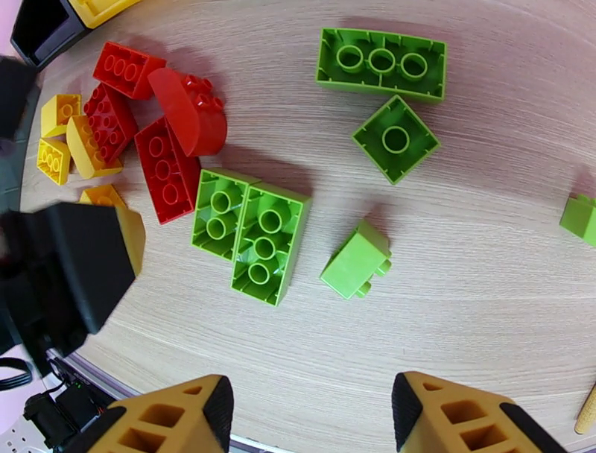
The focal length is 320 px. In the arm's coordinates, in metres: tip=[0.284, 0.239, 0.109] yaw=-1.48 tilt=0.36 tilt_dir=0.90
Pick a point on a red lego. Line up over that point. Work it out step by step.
Red lego: pixel (123, 68)
Where the gripper would land: (348, 301)
Offset right in the picture ≈ -0.158 m
Offset up in the picture ≈ 0.147 m
Picture right, in the arm's axes = (cos(yaw), sin(yaw)) = (cos(-1.48), sin(-1.48)) = (0.091, -0.996)
Picture up, in the arm's axes = (-sin(yaw), cos(yaw)) = (0.996, 0.091)
Move = offset right × picture right + offset up × picture up = -0.158 × (0.091, -0.996) + 0.147 × (0.996, 0.091) = (0.132, 0.171) m
Target = tip + move = (0.284, 0.239) + (0.132, 0.171) = (0.416, 0.410) m
Length of the move = √(0.132² + 0.171²) = 0.216 m
Lined up before the move (within 0.02 m)? 0.216 ≥ 0.02, so no
